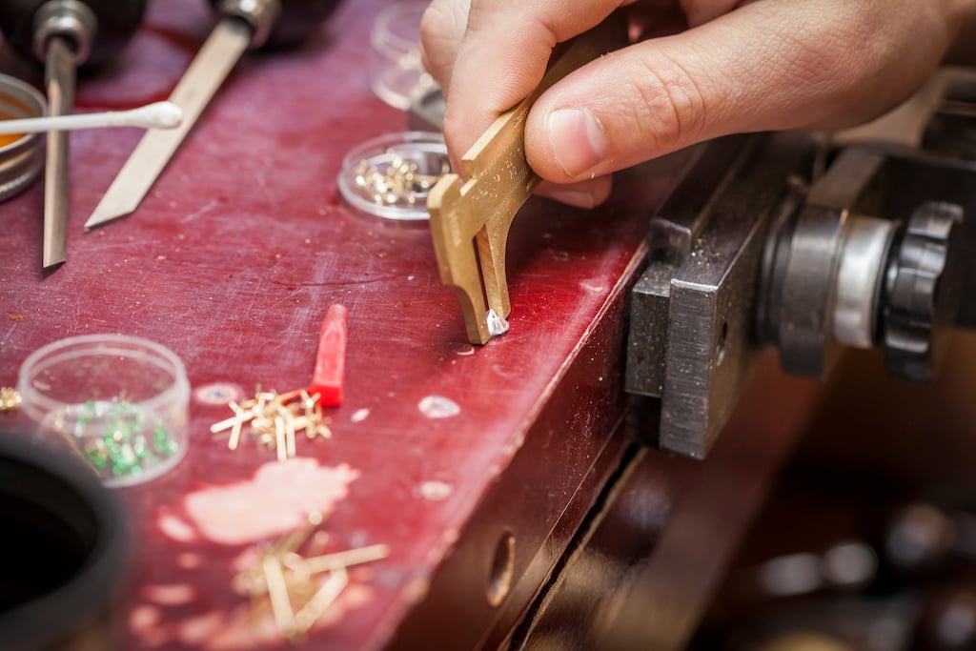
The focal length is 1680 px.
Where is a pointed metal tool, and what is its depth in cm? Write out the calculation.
Pixel: (56, 150)
Edge pixels: (52, 265), (58, 36)
Size in pixels = sqrt((58 - 52)**2 + (265 - 36)**2) = 229 px
Actual size ~ 5.9 cm
Distance from the camera = focal length * actual size / size in pixels = 1680 * 5.9 / 229 = 43.3 cm
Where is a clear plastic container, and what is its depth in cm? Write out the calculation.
Pixel: (110, 403)
Edge pixels: (26, 360), (188, 442)
Size in pixels = sqrt((188 - 26)**2 + (442 - 360)**2) = 182 px
Actual size ~ 3.7 cm
Distance from the camera = focal length * actual size / size in pixels = 1680 * 3.7 / 182 = 34.2 cm
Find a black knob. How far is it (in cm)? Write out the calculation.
Pixel: (923, 292)
Edge pixels: (906, 379), (938, 202)
Size in pixels = sqrt((938 - 906)**2 + (379 - 202)**2) = 180 px
Actual size ~ 4.6 cm
Distance from the camera = focal length * actual size / size in pixels = 1680 * 4.6 / 180 = 42.9 cm
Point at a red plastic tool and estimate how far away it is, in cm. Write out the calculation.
Pixel: (330, 358)
Edge pixels: (325, 406), (336, 303)
Size in pixels = sqrt((336 - 325)**2 + (406 - 303)**2) = 104 px
Actual size ~ 2.2 cm
Distance from the camera = focal length * actual size / size in pixels = 1680 * 2.2 / 104 = 35.5 cm
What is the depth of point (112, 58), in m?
0.512
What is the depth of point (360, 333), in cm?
38.0
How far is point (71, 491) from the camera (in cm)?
29.5
